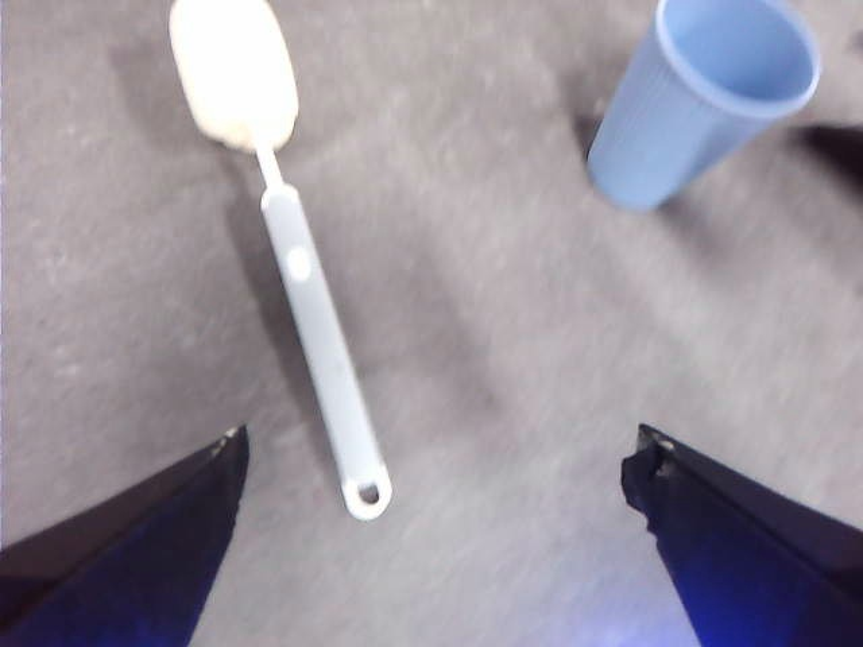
**Question:** For an observer opposite the camera and looking at it, does the cup appear to the right of the handle? Answer in JSON.
**Answer:** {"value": "no"}

**Question:** Does dragging the cup rightward take it away from the middle of the image? Answer in JSON.
**Answer:** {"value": "yes"}

**Question:** If the image were mirrored left to right before planning, on which side, left or right, would the handle appear? Answer in JSON.
**Answer:** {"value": "right"}

